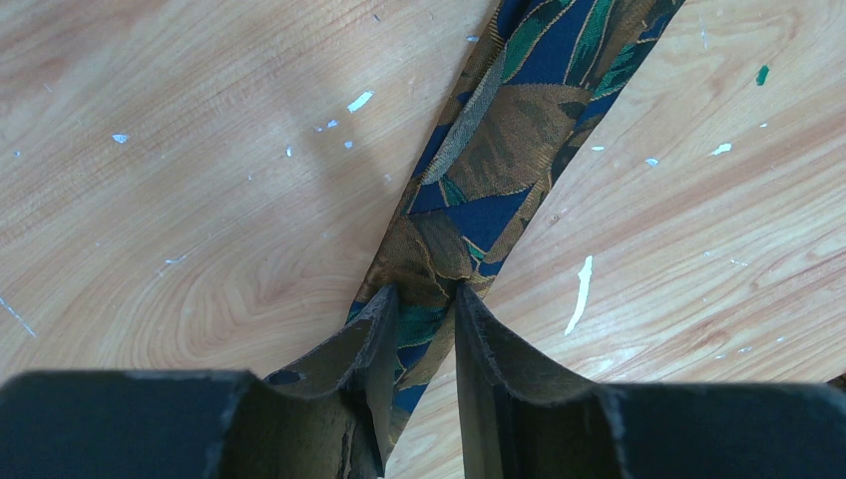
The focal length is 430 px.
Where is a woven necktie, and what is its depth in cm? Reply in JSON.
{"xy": [562, 49], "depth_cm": 12.3}
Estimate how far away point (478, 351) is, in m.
0.090
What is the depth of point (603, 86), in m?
0.132
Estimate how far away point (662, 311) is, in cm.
17.3
